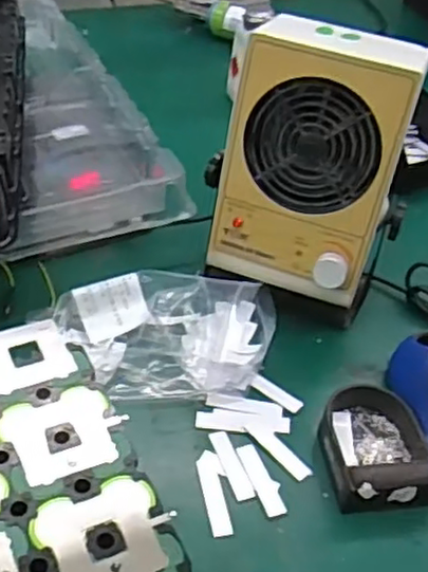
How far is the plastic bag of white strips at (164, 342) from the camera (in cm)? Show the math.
Edge pixels: (52, 318), (276, 318)
Real size ≈ 19.8 cm
Size in pixels = 276 − 52 = 224 px
Focal length ≈ 720 px
Distance from the camera = focal length × real size ÷ size in pixels = 720 × 19.8 ÷ 224 = 63.6 cm
